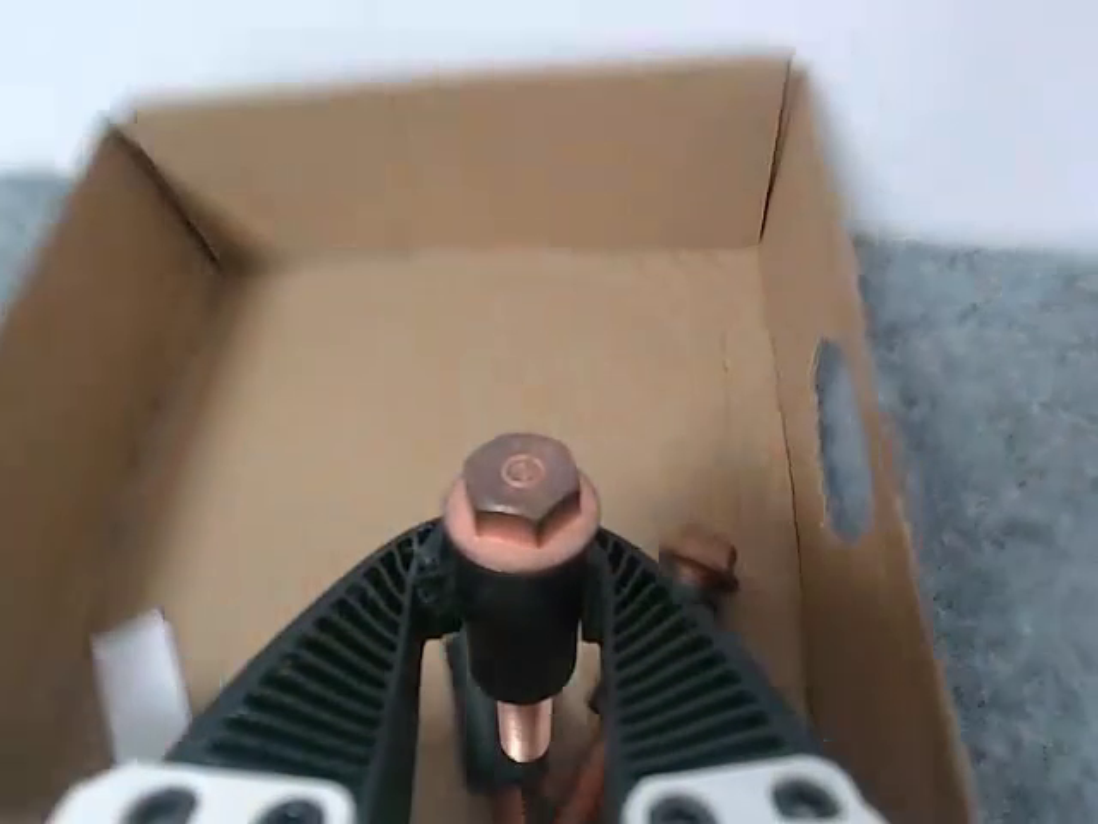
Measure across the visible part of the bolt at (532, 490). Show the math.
Actual span ≈ 1.6 cm
Edges: (467, 490), (580, 490)
Apparent span = 580 − 467 = 113 px
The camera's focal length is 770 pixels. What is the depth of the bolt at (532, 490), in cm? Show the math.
Depth = focal length × actual span / apparent span = 770 × 1.6 / 113 = 10.9 cm
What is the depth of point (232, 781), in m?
0.076
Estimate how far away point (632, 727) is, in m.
0.090
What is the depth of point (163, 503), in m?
0.224
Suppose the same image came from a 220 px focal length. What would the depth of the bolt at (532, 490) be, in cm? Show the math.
Depth = focal length × actual span / apparent span = 220 × 1.6 / 113 = 3.1 cm
